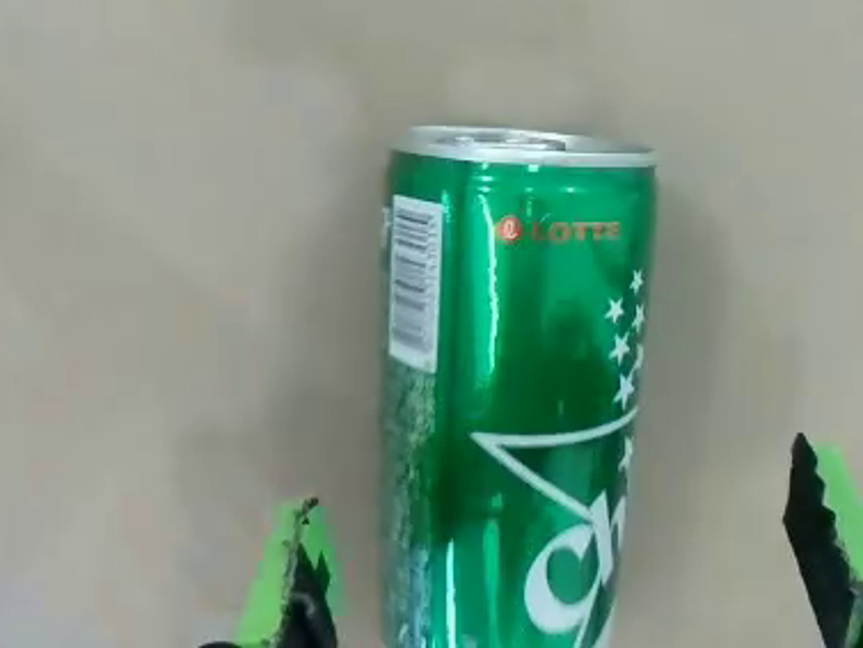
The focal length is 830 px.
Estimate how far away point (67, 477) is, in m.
0.185
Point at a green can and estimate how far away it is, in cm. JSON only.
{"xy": [507, 436], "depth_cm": 14.2}
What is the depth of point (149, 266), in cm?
17.7
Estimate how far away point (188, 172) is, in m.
0.174
